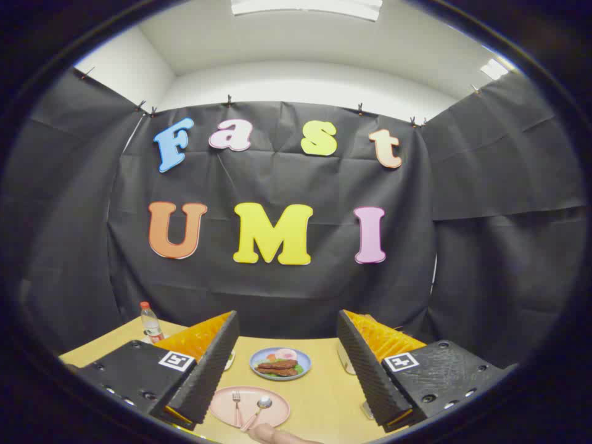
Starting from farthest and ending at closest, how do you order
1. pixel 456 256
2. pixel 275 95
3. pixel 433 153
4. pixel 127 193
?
pixel 275 95 > pixel 433 153 > pixel 127 193 > pixel 456 256

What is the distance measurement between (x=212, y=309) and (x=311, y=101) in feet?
4.784

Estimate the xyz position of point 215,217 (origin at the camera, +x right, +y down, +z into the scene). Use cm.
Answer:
(-36.6, -2.2, 85.5)

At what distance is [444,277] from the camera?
778mm

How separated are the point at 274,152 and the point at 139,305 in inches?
46.18

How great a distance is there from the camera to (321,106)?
1036 mm

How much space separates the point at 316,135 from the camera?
0.998 metres

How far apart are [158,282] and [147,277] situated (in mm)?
70

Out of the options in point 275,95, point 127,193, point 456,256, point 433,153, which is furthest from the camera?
point 275,95

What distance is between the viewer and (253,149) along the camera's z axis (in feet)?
3.074

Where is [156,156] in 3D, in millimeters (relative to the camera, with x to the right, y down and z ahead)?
(-801, -440, 869)

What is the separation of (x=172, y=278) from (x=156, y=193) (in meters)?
0.497

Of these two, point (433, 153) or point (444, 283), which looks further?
point (433, 153)

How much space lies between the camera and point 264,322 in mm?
791

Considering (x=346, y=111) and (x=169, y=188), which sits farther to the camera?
(x=346, y=111)

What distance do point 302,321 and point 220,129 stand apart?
1.219 m

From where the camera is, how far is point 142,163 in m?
0.842

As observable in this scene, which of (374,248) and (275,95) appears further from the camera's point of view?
(275,95)

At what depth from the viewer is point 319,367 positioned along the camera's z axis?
49.8 centimetres

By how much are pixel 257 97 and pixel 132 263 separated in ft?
4.405

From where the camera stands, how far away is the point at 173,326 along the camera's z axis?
636 millimetres

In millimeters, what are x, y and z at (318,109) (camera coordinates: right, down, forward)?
(139, -799, 1034)

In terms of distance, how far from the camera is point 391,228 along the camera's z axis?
3.022 feet
